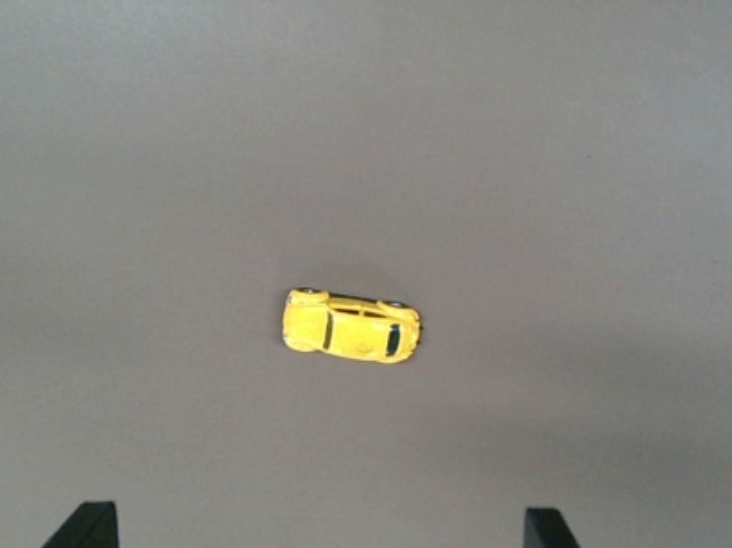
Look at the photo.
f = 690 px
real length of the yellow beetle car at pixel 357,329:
10.3 cm.
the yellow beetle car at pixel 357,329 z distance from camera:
52.1 cm.
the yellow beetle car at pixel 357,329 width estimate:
4.9 cm.
